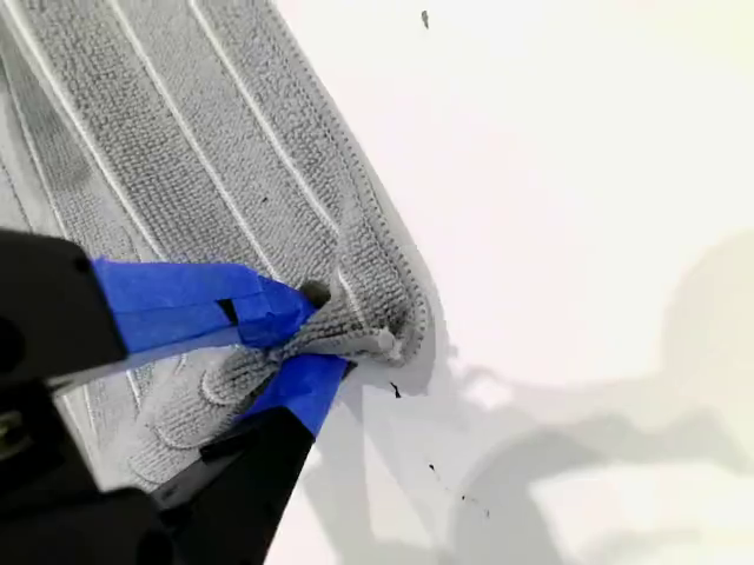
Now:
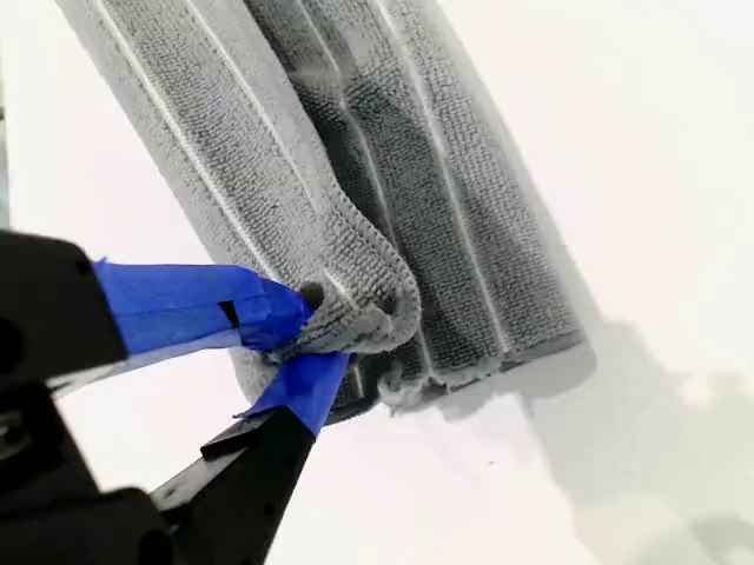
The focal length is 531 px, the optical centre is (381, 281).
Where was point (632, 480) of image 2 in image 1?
out of view
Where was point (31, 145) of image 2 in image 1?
out of view
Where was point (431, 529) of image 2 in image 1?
out of view
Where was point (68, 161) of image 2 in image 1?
out of view
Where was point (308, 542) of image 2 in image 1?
out of view
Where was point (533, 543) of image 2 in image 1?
out of view
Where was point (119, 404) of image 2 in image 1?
out of view
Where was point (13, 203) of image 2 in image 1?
out of view
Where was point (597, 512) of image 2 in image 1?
out of view
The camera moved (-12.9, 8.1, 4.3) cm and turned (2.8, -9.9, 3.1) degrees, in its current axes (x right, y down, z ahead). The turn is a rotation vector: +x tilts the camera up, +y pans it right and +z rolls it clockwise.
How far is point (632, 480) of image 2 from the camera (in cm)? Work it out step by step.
Match in image 1: out of view, so can't triangulate
Depth ≈ 17.7 cm
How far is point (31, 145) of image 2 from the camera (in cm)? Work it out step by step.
Match in image 1: out of view, so can't triangulate
Depth ≈ 38.5 cm
